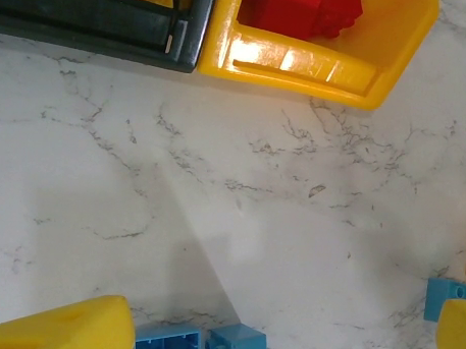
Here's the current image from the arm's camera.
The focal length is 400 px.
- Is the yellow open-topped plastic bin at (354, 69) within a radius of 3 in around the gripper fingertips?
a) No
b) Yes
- a
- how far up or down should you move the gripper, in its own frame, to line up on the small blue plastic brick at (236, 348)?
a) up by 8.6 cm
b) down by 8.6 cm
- b
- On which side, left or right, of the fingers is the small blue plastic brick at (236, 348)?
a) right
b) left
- b
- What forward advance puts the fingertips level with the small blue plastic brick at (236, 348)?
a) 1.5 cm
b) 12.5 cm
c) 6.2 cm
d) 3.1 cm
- c
